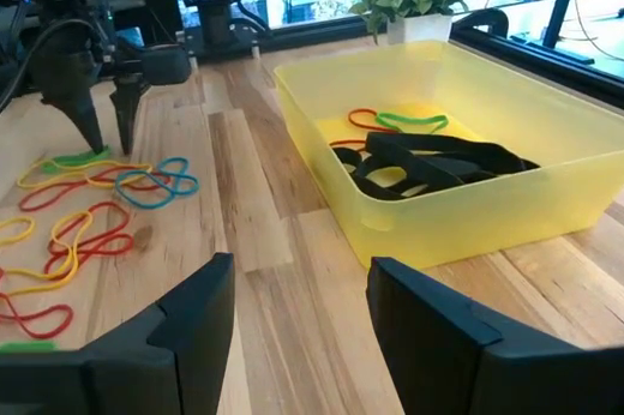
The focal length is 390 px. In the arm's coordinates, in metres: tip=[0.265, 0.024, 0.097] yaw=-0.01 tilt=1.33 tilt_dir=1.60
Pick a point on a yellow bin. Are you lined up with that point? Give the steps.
Yellow bin: at (454, 223)
Where the gripper would land, going straight down: below the picture
Gap right in the picture ≈ 0.087 m
Gap up in the picture ≈ 0.096 m
Picture right, in the arm's axes = (cos(yaw), sin(yaw)) = (cos(-0.01), sin(-0.01)) = (1.000, -0.010)
Picture up, in the arm's axes = (-sin(yaw), cos(yaw)) = (0.010, 1.000)
Move = gap right × picture right + gap up × picture up = 0.087 × (1.000, -0.010) + 0.096 × (0.010, 1.000) = (0.088, 0.095) m
Target = tip + move = (0.265, 0.024) + (0.088, 0.095) = (0.353, 0.119) m
Length of the move = √(0.088² + 0.095²) = 0.129 m
Lined up (within 0.02 m)? 0.129 ≥ 0.02, so no
